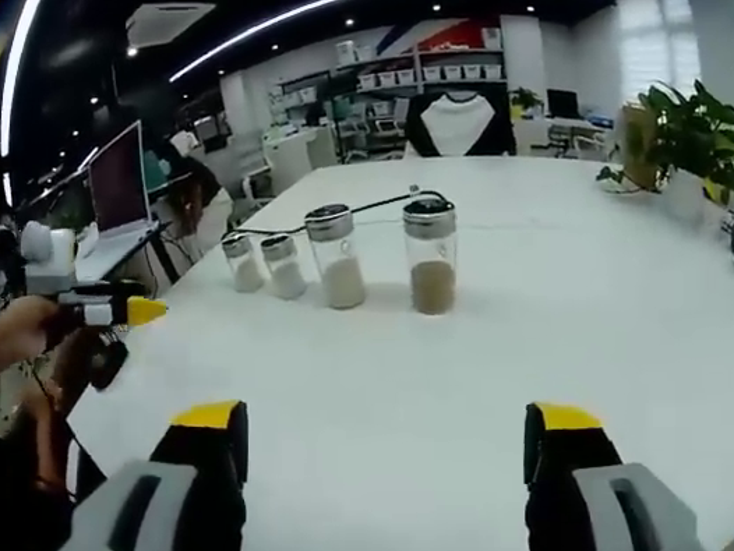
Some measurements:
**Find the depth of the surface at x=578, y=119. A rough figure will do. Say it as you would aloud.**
Two hundred eleven centimetres

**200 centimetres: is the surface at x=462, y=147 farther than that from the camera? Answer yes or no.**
No

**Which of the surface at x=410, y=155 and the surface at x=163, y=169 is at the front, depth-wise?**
The surface at x=410, y=155

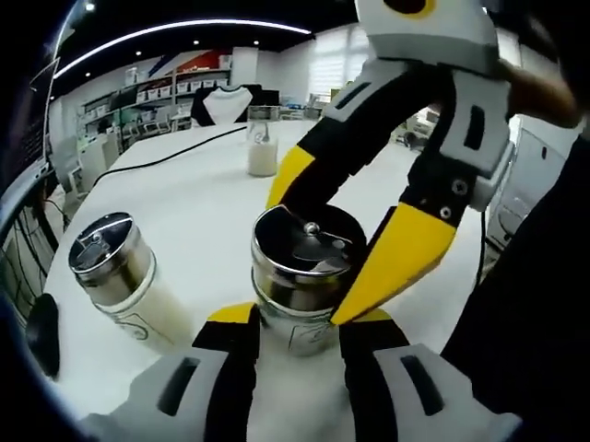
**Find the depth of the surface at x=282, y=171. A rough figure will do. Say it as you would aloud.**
Nine centimetres

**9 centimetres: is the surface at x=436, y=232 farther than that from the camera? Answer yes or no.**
No

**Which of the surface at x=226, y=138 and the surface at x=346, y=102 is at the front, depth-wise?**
The surface at x=346, y=102

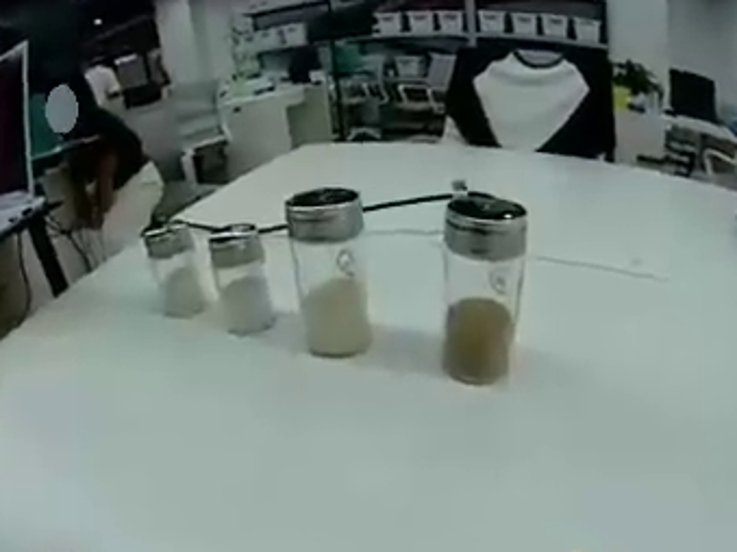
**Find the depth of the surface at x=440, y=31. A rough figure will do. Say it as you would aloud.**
Four hundred thirty-six centimetres

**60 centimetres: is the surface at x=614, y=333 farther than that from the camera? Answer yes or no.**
No

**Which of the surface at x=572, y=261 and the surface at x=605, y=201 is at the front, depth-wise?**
The surface at x=572, y=261

